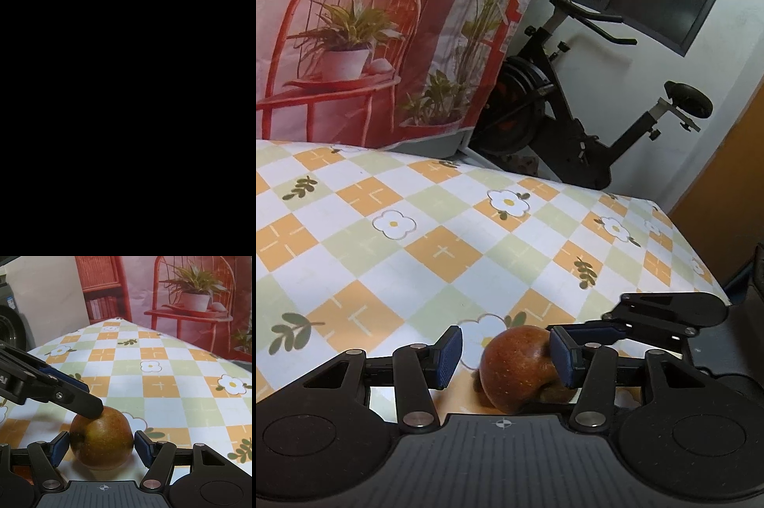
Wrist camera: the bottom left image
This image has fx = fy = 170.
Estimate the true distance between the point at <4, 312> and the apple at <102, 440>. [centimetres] The distance is about 120.9 cm.
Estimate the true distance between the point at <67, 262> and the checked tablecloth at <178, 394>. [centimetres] The distance is about 109.7 cm.
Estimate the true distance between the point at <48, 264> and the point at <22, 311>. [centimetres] The distance is about 42.6 cm.
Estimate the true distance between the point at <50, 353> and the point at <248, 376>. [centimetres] The distance is about 46.1 cm.
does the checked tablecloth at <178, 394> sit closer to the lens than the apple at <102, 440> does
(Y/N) N
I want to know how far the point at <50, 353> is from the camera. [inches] 16.0 in, roughly.
